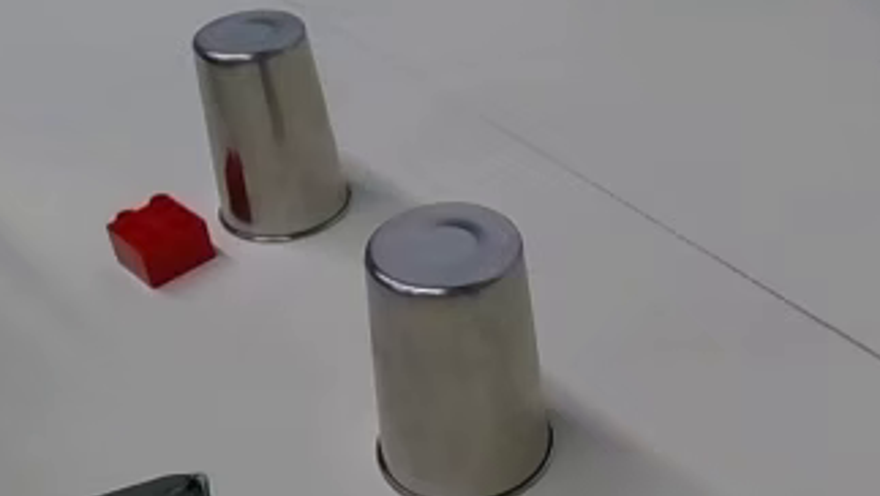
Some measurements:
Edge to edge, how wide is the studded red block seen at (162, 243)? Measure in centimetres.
~3.6 centimetres.
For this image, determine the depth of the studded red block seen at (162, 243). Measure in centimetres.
~40.5 centimetres.
